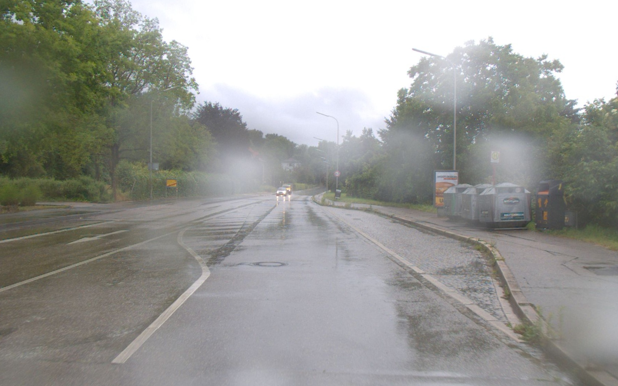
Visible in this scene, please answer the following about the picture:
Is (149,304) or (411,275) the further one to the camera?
(411,275)

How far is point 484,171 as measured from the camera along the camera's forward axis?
41.1 metres

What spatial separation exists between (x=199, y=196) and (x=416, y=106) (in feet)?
95.2

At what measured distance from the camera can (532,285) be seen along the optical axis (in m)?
9.09

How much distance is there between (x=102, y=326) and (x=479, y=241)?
13.4 meters

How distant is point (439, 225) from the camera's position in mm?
24492

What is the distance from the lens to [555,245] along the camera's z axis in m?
15.4

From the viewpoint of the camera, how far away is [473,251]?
15.4m

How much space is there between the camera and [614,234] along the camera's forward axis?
694 inches

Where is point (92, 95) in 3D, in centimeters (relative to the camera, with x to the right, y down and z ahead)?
(-1071, -462, 2943)

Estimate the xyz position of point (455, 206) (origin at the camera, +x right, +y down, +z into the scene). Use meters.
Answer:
(6.55, 0.59, 26.80)

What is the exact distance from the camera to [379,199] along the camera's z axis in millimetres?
50666

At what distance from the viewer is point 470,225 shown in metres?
24.2

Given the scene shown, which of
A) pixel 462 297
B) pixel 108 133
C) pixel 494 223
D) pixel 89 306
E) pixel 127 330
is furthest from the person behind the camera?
pixel 108 133

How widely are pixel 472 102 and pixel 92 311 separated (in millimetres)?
38638

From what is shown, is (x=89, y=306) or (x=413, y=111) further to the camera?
(x=413, y=111)

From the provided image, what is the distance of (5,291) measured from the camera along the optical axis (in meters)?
8.41

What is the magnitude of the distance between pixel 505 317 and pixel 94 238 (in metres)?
12.4

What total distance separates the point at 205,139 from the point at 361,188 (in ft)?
73.4

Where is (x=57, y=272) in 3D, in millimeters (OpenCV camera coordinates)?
(-4404, 1331, 10436)

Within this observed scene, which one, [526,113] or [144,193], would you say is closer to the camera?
[526,113]

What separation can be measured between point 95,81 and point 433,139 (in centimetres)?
2527

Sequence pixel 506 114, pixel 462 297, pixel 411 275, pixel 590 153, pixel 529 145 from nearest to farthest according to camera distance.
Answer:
1. pixel 462 297
2. pixel 411 275
3. pixel 590 153
4. pixel 529 145
5. pixel 506 114
